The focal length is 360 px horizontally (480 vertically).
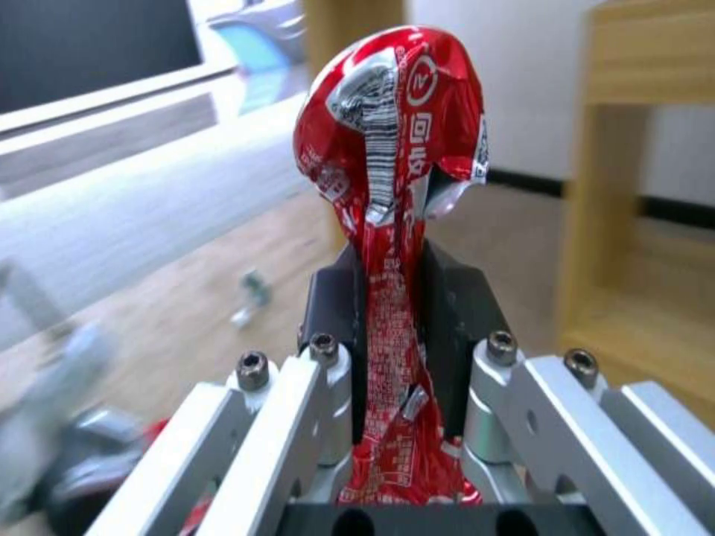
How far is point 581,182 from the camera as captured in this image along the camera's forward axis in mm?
537

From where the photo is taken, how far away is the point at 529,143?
123.6 centimetres

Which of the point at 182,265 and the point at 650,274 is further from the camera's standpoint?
the point at 182,265

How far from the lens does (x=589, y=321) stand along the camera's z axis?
25.50 inches

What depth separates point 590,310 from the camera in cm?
66.9

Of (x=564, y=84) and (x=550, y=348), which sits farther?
(x=564, y=84)

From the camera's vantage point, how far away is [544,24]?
1.091 metres

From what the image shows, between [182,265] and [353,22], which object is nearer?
[353,22]

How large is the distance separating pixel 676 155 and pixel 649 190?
3.72 inches

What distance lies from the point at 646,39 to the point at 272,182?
165.0 centimetres

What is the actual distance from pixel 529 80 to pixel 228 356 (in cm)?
112.4

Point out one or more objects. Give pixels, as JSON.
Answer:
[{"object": "crumpled red wrapper", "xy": [390, 171]}]

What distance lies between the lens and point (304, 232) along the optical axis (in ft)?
4.592

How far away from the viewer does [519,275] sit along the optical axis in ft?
3.096

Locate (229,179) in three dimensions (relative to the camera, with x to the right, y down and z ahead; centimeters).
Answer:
(-72.8, -37.9, 204.7)

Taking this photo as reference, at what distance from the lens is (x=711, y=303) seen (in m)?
0.627

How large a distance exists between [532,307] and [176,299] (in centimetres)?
107.7

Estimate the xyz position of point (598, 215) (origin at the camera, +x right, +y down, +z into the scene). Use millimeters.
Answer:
(419, -69, 621)
